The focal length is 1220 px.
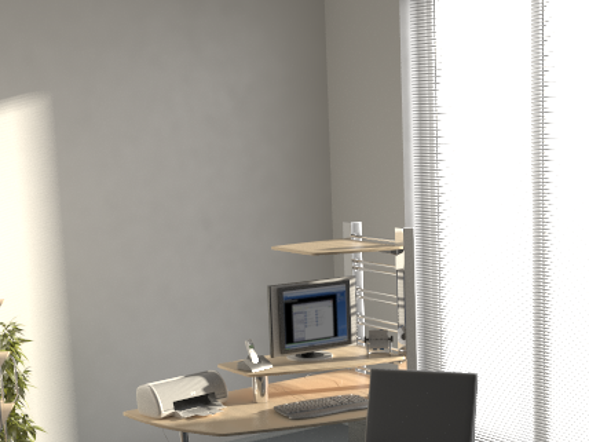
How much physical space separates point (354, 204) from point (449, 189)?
2.59ft

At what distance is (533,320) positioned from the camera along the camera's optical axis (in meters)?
7.02

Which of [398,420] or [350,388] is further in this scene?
[350,388]

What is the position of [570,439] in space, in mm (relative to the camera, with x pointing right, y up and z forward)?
(1548, -1224, 6716)

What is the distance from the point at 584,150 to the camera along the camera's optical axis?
6.46m

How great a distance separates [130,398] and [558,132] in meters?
3.07

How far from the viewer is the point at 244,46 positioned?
791cm

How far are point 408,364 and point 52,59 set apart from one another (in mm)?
2730

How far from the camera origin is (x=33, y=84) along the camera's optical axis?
7164 millimetres

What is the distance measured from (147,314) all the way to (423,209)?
1.86 metres

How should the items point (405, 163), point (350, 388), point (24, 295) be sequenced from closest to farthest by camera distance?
1. point (350, 388)
2. point (24, 295)
3. point (405, 163)

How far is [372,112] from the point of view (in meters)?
7.89

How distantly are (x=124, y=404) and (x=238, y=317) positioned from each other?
3.14 ft

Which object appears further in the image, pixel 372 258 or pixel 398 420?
pixel 372 258

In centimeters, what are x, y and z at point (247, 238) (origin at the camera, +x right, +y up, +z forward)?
(-31, -12, 800)

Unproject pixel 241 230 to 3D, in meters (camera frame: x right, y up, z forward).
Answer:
(-0.34, -0.07, 7.98)

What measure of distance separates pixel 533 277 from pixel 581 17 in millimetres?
1440

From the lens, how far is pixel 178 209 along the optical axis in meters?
7.72

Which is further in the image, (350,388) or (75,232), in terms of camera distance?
(75,232)

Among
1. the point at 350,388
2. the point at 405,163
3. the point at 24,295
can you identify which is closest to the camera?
the point at 350,388

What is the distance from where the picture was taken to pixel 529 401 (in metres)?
6.98

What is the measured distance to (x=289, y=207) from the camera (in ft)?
26.8

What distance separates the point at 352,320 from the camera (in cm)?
649
